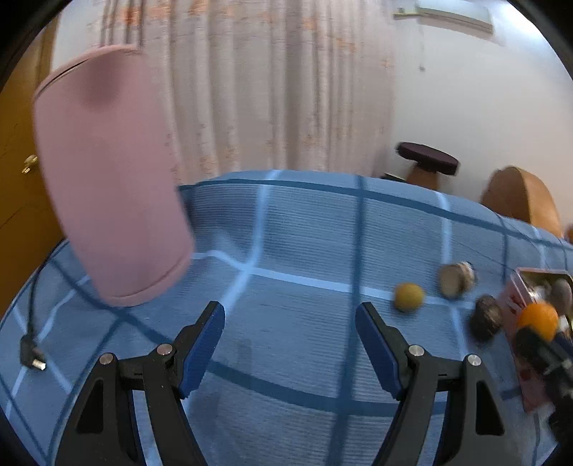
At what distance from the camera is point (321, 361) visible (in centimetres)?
13.9

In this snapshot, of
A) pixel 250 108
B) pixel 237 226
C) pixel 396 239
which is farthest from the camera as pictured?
pixel 250 108

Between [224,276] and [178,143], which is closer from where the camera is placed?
[224,276]

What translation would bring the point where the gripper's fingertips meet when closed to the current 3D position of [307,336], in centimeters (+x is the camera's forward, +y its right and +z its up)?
(2.4, 1.5, -3.2)

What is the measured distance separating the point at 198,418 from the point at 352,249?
19.5cm

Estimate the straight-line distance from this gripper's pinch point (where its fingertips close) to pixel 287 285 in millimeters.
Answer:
66

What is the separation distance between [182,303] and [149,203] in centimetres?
9.1

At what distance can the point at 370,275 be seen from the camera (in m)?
0.198

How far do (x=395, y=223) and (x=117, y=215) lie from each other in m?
0.258

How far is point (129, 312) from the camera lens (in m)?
0.163

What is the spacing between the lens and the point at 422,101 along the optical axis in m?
1.589

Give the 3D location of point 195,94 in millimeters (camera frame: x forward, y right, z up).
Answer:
(627, -347, 569)

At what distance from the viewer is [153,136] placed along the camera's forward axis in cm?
14.5

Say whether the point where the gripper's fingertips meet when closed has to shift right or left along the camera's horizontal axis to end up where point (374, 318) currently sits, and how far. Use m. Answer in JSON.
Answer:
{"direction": "right", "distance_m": 0.041}

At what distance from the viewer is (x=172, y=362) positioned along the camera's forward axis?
6.7 centimetres

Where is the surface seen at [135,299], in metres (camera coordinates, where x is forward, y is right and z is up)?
(0.168, -0.145, -0.049)

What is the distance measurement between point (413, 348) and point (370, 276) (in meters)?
0.130

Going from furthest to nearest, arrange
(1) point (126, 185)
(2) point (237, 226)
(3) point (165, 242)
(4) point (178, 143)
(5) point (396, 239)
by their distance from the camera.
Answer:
(4) point (178, 143) > (2) point (237, 226) > (5) point (396, 239) > (3) point (165, 242) > (1) point (126, 185)

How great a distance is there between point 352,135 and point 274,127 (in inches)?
32.22

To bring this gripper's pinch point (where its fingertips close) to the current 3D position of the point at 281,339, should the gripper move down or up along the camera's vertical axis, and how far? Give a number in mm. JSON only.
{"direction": "down", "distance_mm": 33}

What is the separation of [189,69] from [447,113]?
228.1cm

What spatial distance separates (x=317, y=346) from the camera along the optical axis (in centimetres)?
14.8

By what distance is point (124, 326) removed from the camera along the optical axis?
0.493 ft

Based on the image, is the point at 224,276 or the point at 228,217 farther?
the point at 228,217

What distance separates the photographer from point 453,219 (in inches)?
7.81

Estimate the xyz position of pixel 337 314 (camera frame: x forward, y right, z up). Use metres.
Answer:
(0.171, 0.040, -0.055)

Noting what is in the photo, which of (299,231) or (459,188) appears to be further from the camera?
(459,188)
